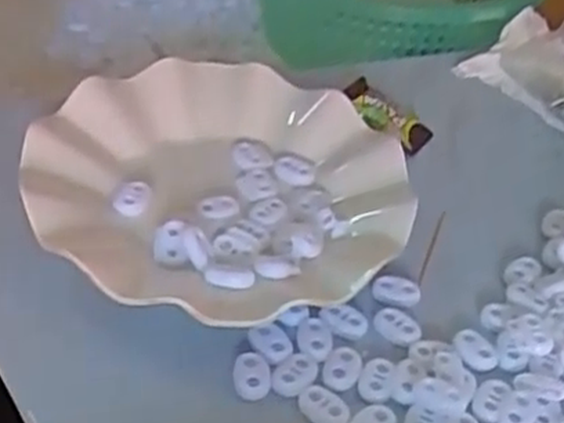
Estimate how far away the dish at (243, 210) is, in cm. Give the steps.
Edges: (21, 200), (418, 200)
Actual size ≈ 18.8 cm
Apparent size = 418 − 21 = 397 px
Focal length ≈ 870 px
Distance = focal length × actual size ÷ apparent size = 870 × 18.8 ÷ 397 = 41.2 cm
